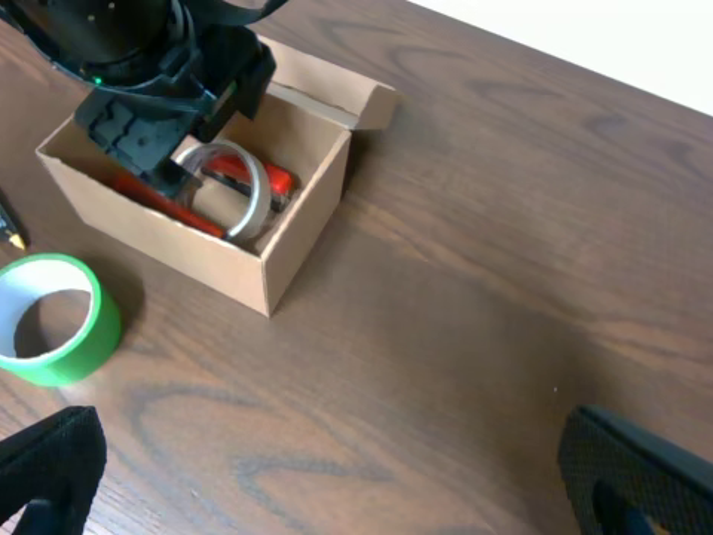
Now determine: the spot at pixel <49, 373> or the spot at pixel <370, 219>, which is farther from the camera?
The spot at pixel <370, 219>.
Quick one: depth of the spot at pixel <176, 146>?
26.1cm.
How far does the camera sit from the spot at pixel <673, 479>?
6.7cm.
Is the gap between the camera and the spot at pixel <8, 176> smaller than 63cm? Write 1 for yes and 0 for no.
1
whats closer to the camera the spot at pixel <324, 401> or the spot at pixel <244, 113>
The spot at pixel <244, 113>.
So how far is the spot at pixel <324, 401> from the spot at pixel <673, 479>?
32.1cm.
